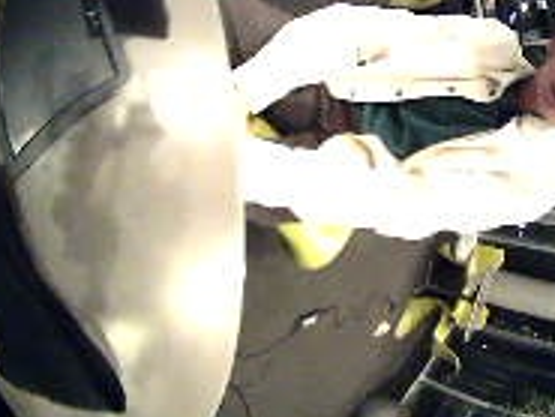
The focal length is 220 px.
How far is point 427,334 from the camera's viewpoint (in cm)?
278.9

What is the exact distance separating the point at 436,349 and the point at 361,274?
1.318m

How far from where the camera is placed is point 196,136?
188 mm

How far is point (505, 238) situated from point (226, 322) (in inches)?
154.32

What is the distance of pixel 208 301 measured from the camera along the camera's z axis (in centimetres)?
22.2

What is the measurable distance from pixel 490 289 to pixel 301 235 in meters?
3.485

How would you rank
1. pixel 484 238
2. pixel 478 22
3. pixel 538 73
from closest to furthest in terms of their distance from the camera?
pixel 538 73 < pixel 478 22 < pixel 484 238

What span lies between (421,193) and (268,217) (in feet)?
0.876

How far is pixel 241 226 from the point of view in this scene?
226 mm

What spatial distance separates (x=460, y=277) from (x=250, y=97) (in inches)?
126.51

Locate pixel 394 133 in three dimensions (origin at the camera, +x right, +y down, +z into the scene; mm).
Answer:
(241, -155, 409)

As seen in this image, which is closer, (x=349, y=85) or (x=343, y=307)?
(x=349, y=85)

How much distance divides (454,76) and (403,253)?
1.906m

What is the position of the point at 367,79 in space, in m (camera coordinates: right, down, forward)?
(0.170, -0.257, 0.376)

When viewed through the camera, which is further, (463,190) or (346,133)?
(346,133)

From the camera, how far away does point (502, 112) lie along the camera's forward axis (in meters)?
0.249

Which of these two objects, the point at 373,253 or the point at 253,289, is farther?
the point at 373,253

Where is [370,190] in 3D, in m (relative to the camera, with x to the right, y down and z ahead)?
(0.129, -0.023, 0.297)

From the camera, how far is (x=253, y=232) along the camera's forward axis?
109.7 cm

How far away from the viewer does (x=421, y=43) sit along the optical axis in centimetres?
28.2

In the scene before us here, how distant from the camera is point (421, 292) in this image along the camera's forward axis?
228.2 cm

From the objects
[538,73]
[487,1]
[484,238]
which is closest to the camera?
[538,73]

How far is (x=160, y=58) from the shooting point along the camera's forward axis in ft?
0.514
